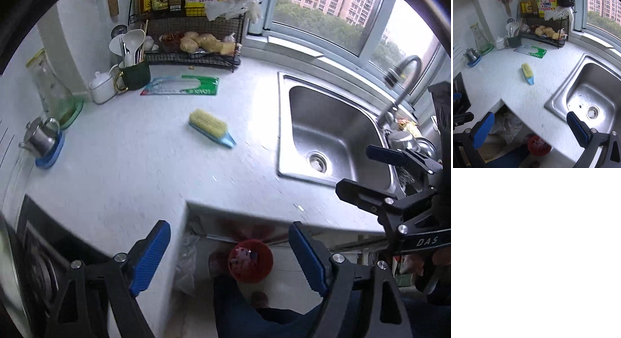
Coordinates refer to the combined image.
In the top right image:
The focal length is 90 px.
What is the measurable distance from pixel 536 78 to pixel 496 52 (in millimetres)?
381

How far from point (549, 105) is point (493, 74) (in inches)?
11.86

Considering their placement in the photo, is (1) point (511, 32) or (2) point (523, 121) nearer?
(2) point (523, 121)

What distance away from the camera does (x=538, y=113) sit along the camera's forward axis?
0.821 ft

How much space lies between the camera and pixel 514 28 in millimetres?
435

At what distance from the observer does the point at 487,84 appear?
1.132 feet

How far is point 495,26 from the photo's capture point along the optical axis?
44.1cm

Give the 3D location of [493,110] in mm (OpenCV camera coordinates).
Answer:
(-171, 104, 292)

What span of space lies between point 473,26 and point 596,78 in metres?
0.836

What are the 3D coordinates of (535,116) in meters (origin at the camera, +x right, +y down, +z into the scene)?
(-0.003, 0.099, 0.245)

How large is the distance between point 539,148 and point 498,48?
940 millimetres

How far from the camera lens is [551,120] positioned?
234 mm

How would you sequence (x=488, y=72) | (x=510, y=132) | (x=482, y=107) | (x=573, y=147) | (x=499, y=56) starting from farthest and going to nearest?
(x=510, y=132) → (x=499, y=56) → (x=488, y=72) → (x=482, y=107) → (x=573, y=147)

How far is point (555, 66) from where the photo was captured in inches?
14.27

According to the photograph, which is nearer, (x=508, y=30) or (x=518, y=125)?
(x=508, y=30)

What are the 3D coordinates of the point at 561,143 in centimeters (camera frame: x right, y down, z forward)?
(7.2, 16.3, 18.9)

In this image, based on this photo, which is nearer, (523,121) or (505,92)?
(523,121)

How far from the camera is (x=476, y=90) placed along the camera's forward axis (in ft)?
1.073

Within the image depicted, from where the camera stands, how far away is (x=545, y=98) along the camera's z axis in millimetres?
278

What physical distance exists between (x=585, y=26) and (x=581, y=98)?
0.473m

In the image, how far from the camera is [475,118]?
0.248 m

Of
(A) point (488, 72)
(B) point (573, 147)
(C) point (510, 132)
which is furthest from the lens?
(C) point (510, 132)

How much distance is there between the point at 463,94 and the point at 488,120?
1.306ft
